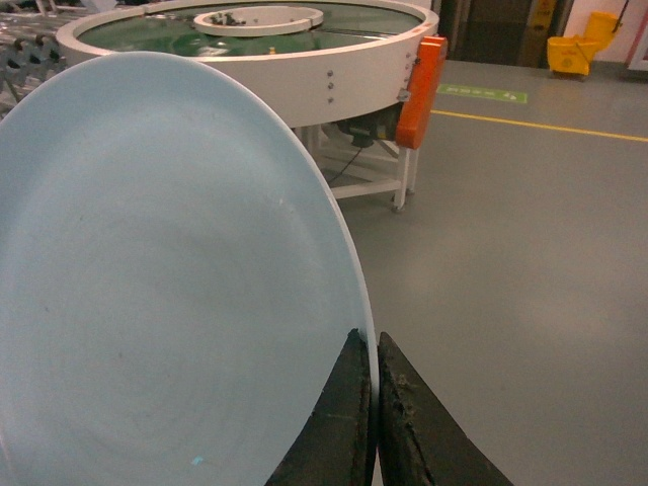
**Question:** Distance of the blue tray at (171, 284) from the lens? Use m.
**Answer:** 0.134 m

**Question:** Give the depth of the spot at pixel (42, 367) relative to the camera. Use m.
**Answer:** 0.147 m

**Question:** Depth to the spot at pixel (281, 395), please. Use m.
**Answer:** 0.115 m

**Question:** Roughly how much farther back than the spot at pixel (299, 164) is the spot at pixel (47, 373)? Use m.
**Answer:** 0.043 m

